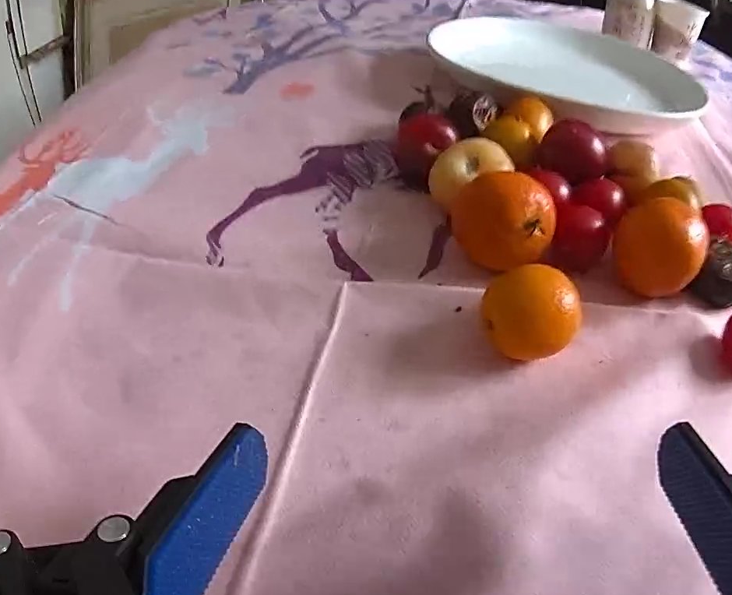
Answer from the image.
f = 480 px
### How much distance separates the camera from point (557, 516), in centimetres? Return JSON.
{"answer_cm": 12.7}

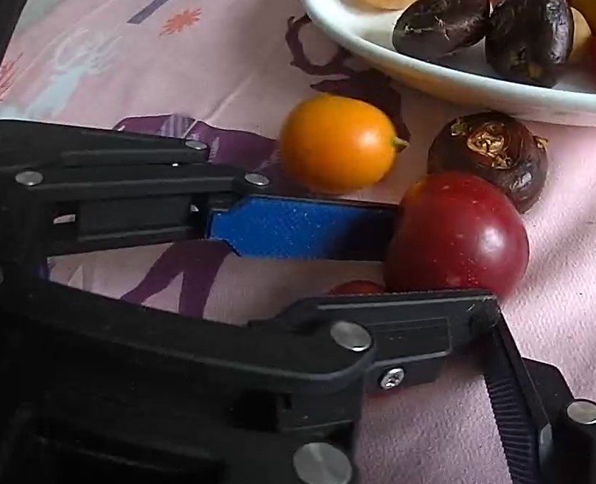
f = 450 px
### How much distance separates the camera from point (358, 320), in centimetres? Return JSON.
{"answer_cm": 8.3}

